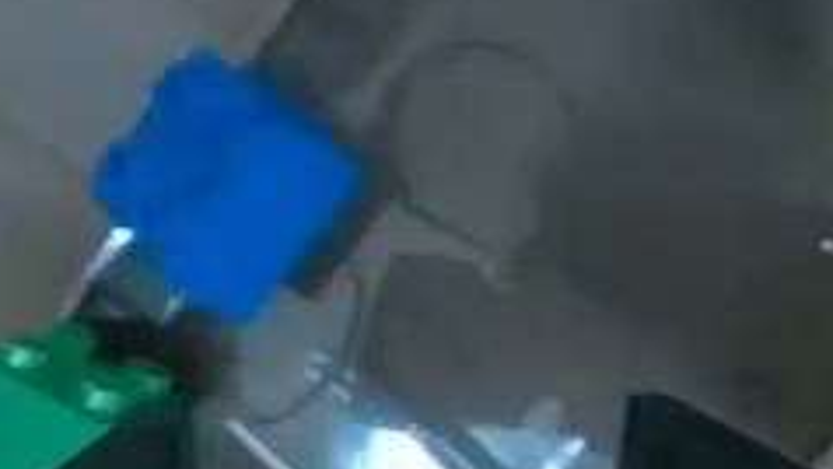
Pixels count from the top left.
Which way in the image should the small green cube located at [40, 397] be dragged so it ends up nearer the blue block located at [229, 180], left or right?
right
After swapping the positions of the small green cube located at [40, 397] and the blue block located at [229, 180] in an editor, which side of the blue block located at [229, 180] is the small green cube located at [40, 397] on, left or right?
right
